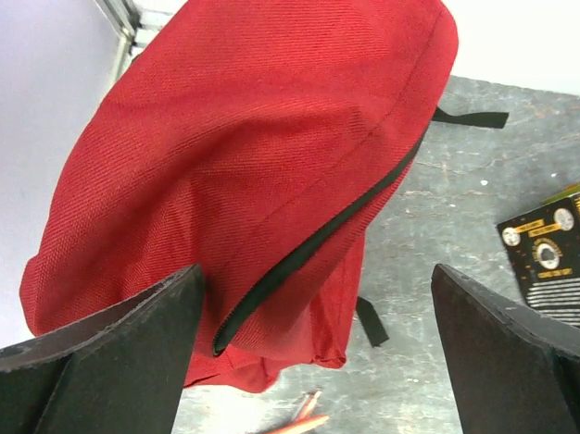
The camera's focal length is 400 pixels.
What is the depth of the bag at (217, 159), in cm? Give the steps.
True size: about 11.1 cm
Opposite edges: (95, 115), (373, 217)
Size in the image = sqrt((373 - 95)^2 + (217 - 115)^2) = 296 px
Depth = focal length * true size / size in the image = 400 * 11.1 / 296 = 15.0 cm
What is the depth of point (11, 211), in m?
0.43
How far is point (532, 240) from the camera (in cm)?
46.4
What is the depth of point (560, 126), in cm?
55.0
